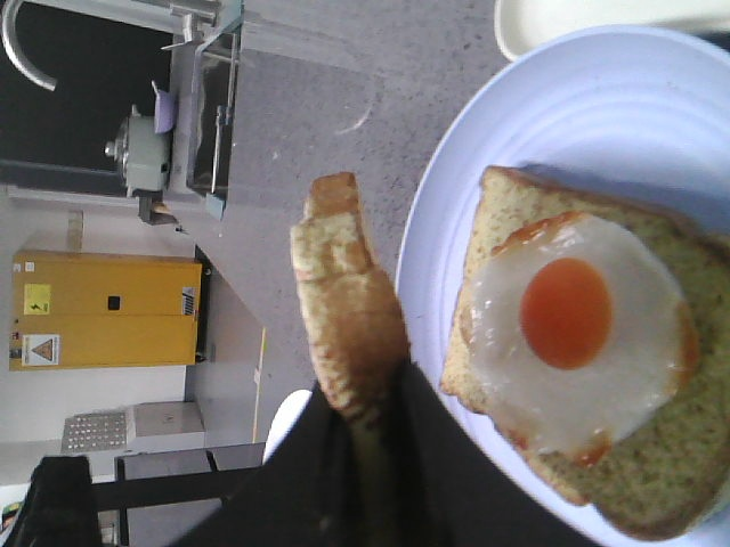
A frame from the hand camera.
point [422, 48] compared to point [404, 421], nearer	point [404, 421]
point [573, 525] distance from lens (mm)	63
depth gap point [39, 484] vs point [378, 483] (mm)	224
lens-to-point [573, 260] distance (mm)	188
viewer distance to point [617, 152] (mm)	217
point [378, 483] ↔ point [617, 152] distance (mm)	174
point-to-point distance point [573, 260]–point [39, 484] (mm)	311
